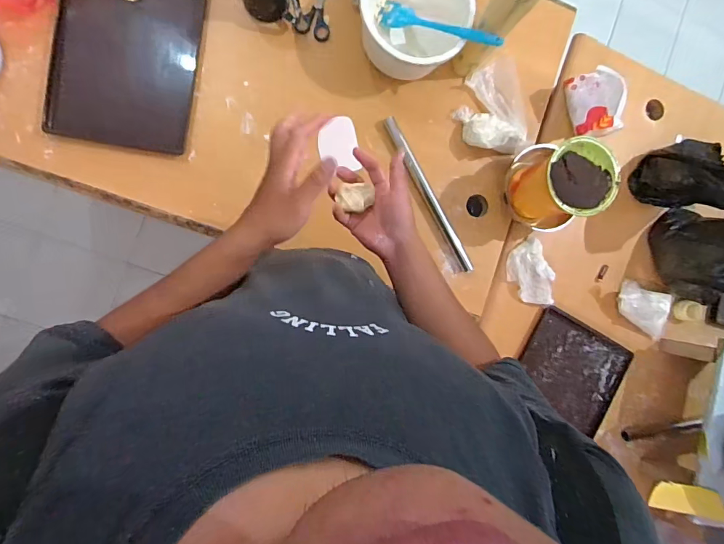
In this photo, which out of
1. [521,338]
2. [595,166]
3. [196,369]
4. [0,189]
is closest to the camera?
[196,369]

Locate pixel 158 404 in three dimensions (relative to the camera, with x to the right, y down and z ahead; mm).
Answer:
(-130, 85, 260)

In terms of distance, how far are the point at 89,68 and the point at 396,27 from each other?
0.584m

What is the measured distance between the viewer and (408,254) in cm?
54.1

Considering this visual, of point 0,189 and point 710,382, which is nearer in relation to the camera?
point 710,382

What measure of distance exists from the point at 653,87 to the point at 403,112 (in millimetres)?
597

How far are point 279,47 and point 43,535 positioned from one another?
83.9cm

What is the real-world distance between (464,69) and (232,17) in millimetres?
471

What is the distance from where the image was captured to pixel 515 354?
90.9cm

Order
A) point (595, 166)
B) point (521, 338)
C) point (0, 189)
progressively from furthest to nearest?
1. point (0, 189)
2. point (521, 338)
3. point (595, 166)

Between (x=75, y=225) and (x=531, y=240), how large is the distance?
56.63 inches

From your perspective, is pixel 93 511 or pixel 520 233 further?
pixel 520 233

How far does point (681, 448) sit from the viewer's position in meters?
1.010

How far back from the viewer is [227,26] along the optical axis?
0.789m

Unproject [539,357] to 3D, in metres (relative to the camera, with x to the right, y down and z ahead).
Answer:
(0.405, 0.195, 0.928)

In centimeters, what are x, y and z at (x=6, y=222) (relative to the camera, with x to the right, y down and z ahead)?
(-122.2, -16.9, 139.6)

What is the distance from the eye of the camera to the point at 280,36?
812mm

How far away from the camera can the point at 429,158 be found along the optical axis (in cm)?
88.1

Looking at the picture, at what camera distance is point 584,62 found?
903mm

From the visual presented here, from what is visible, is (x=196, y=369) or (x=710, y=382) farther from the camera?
(x=710, y=382)

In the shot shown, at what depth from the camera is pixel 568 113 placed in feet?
2.943

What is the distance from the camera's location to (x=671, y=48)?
1.789m

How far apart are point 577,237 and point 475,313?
310 millimetres
